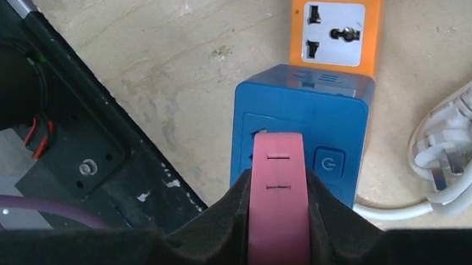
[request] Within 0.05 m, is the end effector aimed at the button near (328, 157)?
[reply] Yes.
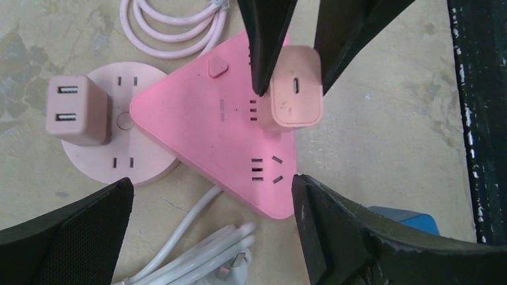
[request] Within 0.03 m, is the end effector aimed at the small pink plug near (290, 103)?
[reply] No.
